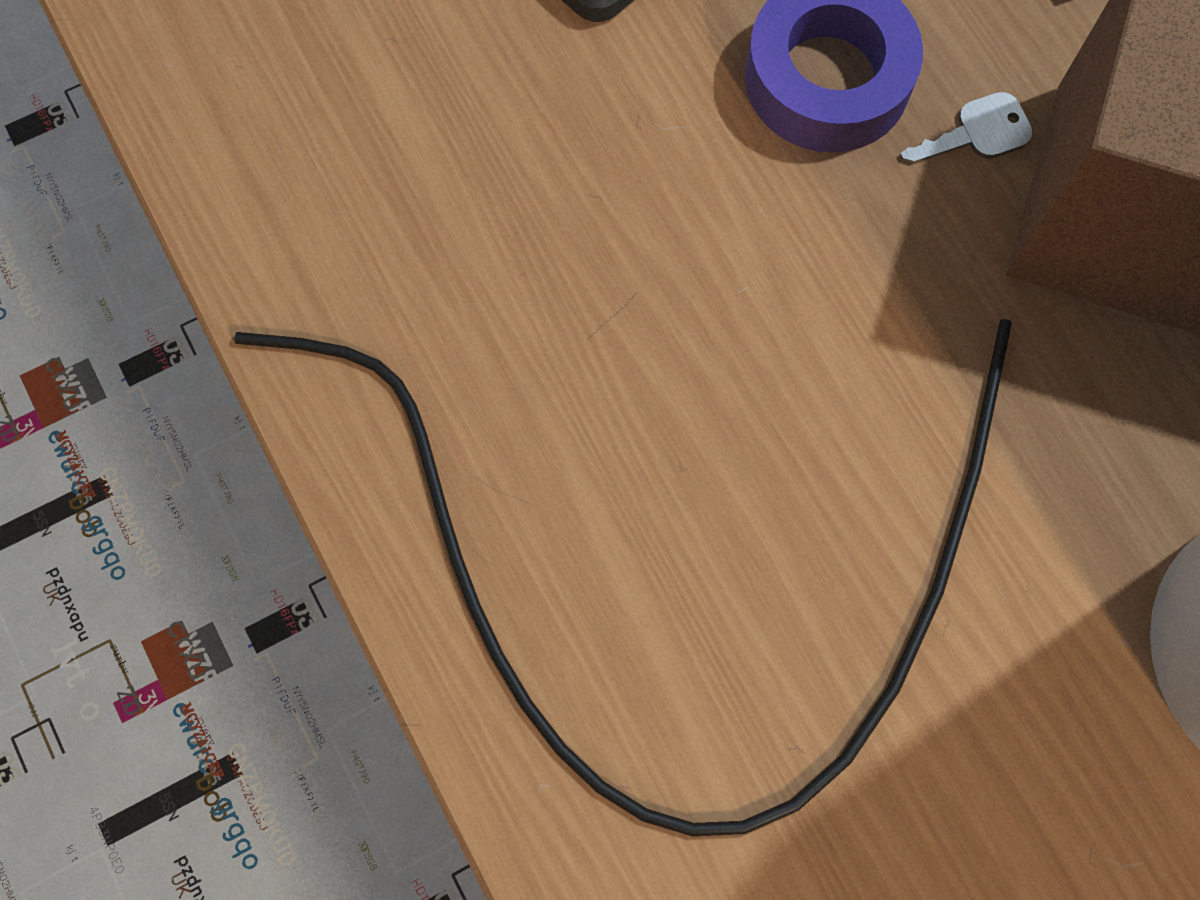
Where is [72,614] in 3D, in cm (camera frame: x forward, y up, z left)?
(106.9, -11.9, 38.2)

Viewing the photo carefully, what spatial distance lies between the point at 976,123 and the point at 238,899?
0.76 metres

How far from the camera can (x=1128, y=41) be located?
0.41 m

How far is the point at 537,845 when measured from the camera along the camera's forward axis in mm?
424

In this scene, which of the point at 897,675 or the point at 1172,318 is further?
the point at 1172,318

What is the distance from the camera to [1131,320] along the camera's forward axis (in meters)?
0.47

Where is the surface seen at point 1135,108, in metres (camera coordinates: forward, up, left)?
(0.401, 0.093, -0.145)

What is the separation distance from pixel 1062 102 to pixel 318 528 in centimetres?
27.3

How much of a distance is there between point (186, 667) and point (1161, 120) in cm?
83.4

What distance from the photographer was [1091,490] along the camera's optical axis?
18.04 inches

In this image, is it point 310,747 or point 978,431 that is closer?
point 978,431

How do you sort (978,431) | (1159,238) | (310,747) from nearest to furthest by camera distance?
(1159,238), (978,431), (310,747)

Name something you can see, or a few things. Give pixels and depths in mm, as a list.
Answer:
- key [980, 130]: 492 mm

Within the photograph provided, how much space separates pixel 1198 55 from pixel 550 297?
0.20 m

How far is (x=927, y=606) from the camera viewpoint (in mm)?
443

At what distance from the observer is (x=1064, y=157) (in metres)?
0.44

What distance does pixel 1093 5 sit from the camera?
0.51 m

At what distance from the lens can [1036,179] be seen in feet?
1.57
